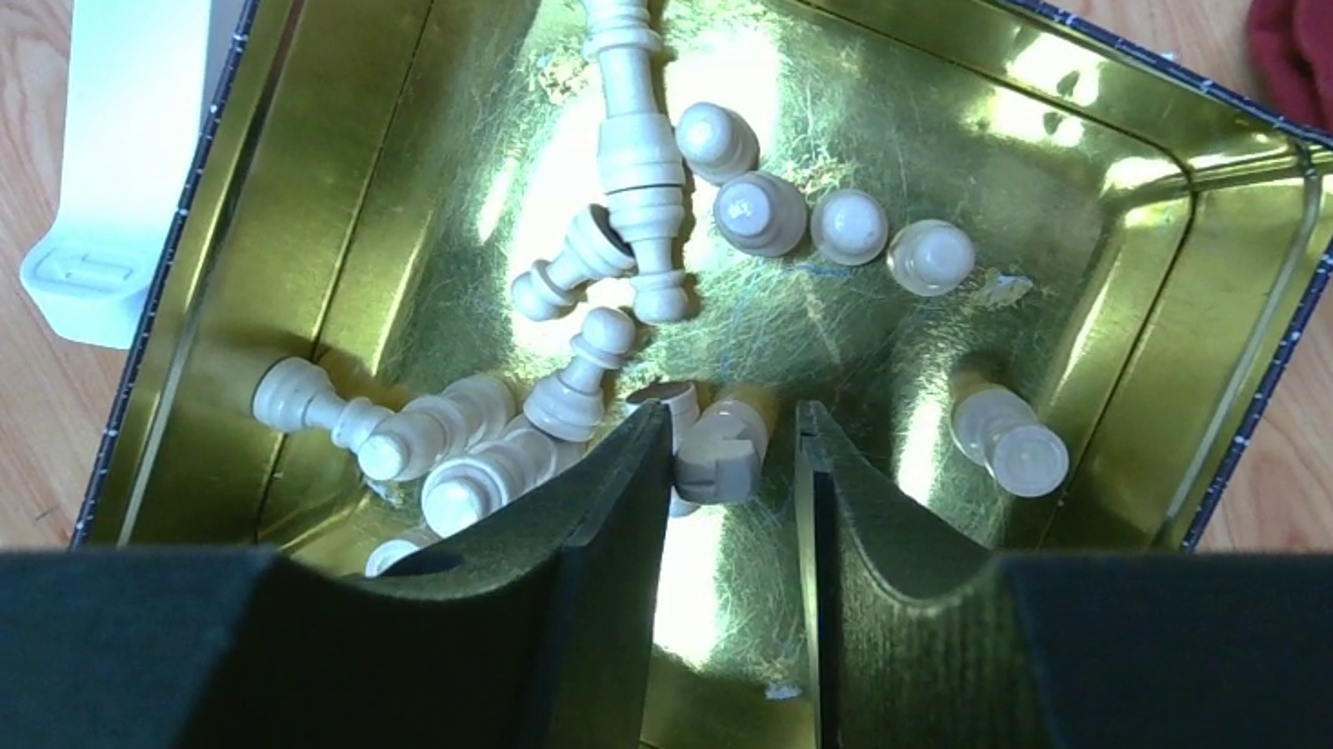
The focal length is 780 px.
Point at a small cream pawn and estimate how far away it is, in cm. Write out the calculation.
Pixel: (564, 404)
Endpoints: (551, 435), (614, 310)
Span in pixels = √((614 - 551)² + (435 - 310)²) = 140 px
True span ≈ 2.9 cm
Distance = focal length · true span / span in pixels = 780 · 2.9 / 140 = 16.2 cm
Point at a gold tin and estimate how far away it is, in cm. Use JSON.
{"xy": [1153, 204], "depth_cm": 16.5}
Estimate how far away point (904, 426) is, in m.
0.173
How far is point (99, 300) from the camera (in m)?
0.155
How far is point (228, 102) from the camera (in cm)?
12.5
